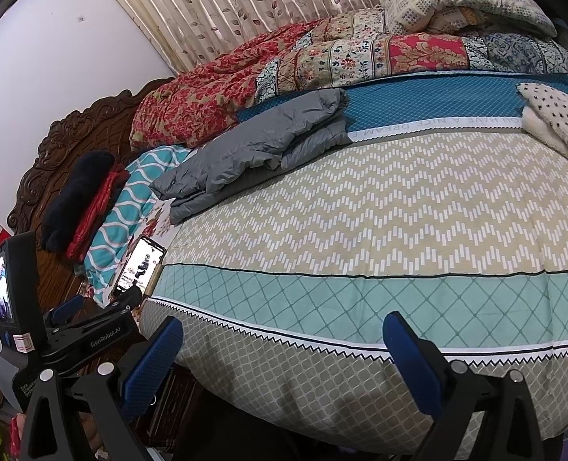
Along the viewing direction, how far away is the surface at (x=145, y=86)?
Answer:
about 107.2cm
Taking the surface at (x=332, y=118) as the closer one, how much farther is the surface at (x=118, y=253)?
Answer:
about 23.3cm
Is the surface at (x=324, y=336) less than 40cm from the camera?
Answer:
yes
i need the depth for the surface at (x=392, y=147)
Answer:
about 37.4cm
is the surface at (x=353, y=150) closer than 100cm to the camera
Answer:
yes
